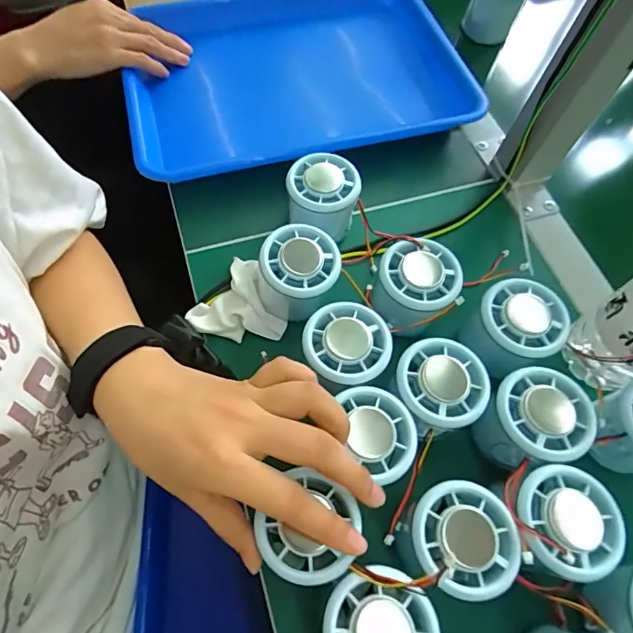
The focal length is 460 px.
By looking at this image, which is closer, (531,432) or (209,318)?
(531,432)

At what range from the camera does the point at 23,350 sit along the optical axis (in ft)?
0.84

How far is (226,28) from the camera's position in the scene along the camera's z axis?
20.64 inches

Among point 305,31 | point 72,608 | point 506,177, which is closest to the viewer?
point 72,608

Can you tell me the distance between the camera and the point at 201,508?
0.26 m

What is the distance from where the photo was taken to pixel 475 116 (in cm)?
42.9

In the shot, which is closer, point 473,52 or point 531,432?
point 531,432

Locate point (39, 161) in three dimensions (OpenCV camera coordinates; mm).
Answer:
(-185, -104, 288)

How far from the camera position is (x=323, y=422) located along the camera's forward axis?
247mm

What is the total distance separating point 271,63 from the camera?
549 mm

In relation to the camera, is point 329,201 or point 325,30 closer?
point 329,201

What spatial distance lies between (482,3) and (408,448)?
19.25 inches

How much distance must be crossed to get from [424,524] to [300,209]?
22.8cm

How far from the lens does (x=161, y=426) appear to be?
0.24 meters

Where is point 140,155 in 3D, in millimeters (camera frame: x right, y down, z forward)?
(-158, -144, 391)

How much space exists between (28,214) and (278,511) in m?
0.25

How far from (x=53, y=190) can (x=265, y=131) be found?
1.192ft

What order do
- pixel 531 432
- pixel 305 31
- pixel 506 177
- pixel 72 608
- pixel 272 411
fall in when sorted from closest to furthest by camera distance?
pixel 272 411 < pixel 531 432 < pixel 72 608 < pixel 506 177 < pixel 305 31

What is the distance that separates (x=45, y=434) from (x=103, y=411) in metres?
0.04

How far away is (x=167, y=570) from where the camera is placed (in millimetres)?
378

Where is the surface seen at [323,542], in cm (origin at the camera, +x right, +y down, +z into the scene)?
(0.2, 11.4, 23.5)

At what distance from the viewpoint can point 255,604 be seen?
14.40 inches

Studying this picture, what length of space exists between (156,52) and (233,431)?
1.332ft
